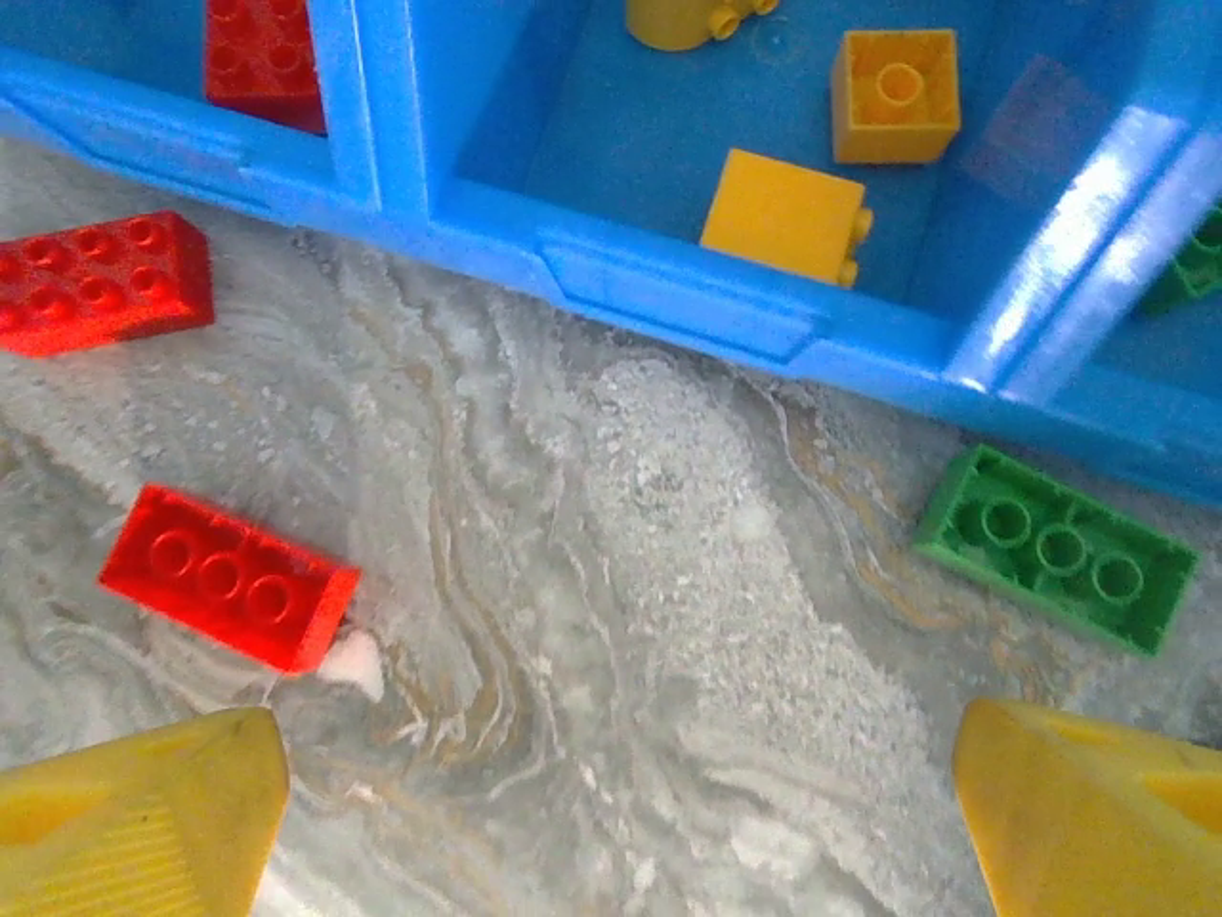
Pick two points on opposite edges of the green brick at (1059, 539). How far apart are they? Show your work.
Actual size ≈ 3.3 cm
Edge pixels: (1030, 603), (1082, 492)
Size in the image = √((1082 - 1030)² + (603 - 492)²) = 123 px
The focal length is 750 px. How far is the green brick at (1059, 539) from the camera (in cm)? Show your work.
Depth = focal length · actual size / size in the image = 750 · 3.3 / 123 = 20.1 cm
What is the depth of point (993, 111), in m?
0.202
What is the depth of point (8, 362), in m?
0.245
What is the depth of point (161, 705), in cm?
22.6
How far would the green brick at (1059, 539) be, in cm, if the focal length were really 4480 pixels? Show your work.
Depth = focal length · actual size / size in the image = 4480 · 3.3 / 123 = 120.2 cm
